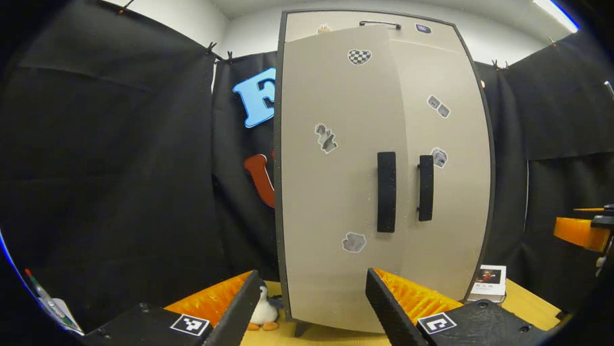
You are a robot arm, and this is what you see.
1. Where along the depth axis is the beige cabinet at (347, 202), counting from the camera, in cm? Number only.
38.4
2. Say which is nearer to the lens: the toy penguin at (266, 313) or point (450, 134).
point (450, 134)
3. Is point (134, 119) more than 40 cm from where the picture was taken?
yep
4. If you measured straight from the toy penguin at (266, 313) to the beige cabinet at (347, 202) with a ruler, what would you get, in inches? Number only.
20.3
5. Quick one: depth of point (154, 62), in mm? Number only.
604
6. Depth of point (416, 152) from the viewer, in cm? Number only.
38.2
